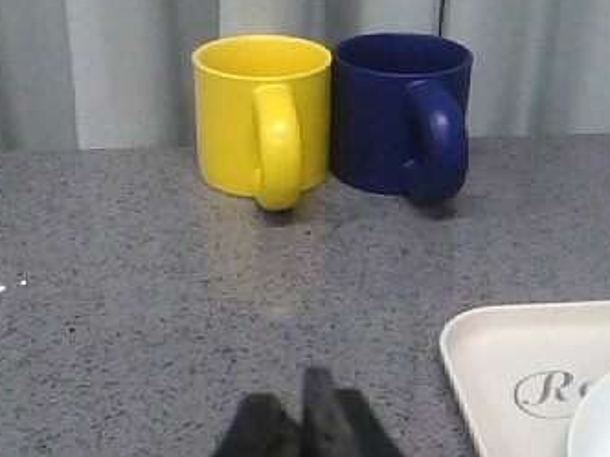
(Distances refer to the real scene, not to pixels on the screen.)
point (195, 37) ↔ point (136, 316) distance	25.5 centimetres.
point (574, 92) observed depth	66.6 centimetres.
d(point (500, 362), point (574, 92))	31.1 centimetres.
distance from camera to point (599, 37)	64.2 centimetres.
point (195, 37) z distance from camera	63.8 centimetres.
